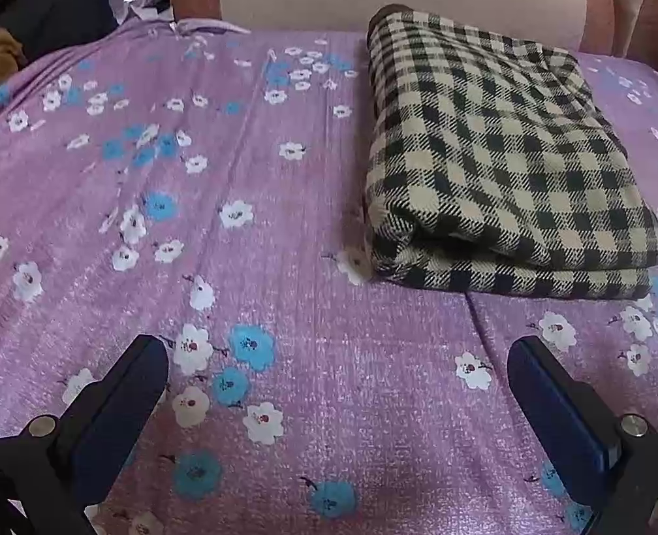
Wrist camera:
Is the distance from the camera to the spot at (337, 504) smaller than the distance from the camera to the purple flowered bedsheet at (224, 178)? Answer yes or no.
yes
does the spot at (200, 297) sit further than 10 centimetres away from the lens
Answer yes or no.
yes
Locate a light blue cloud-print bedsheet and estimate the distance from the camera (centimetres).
no light blue cloud-print bedsheet in view
